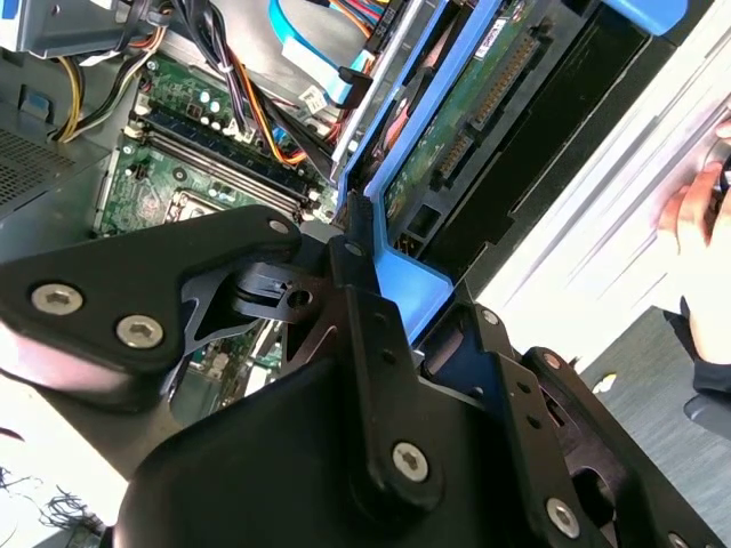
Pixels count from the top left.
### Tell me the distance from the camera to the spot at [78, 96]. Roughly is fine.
Around 32 centimetres.

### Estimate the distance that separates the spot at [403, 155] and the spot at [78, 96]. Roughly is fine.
29 centimetres or so.

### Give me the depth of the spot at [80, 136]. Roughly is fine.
The camera is 37 centimetres from the spot at [80, 136].

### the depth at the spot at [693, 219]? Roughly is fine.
38 centimetres or so.

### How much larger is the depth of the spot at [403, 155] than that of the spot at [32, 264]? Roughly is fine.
It's 9 centimetres deeper.

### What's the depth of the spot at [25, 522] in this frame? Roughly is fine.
The camera is 187 centimetres from the spot at [25, 522].

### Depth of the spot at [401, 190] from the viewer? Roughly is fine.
Somewhere near 15 centimetres.

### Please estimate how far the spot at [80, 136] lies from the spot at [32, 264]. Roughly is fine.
It's about 37 centimetres.

